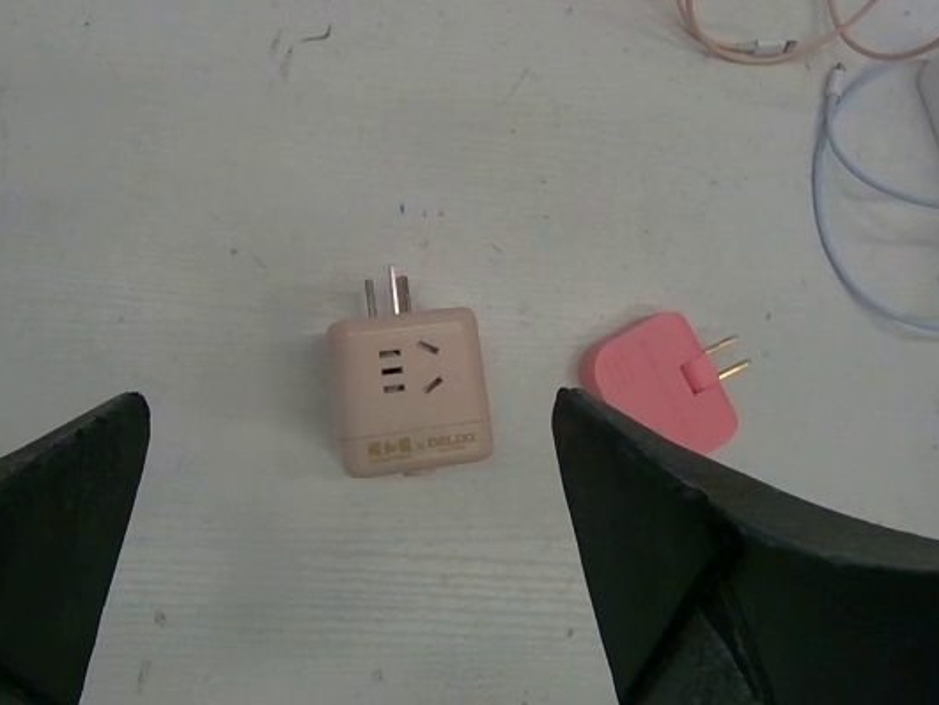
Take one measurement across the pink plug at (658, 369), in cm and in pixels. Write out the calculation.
Physical size: about 6.9 cm
Opposite edges: (595, 342), (731, 402)
Size in pixels = sqrt((731 - 595)^2 + (402 - 342)^2) = 149 px
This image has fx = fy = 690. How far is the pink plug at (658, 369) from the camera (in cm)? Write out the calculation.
Distance = focal length * physical size / size in pixels = 690 * 6.9 / 149 = 32.0 cm
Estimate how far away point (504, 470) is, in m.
0.306
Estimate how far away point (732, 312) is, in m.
0.334
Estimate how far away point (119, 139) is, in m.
0.302
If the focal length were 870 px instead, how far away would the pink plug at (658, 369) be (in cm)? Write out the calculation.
Distance = focal length * physical size / size in pixels = 870 * 6.9 / 149 = 40.3 cm
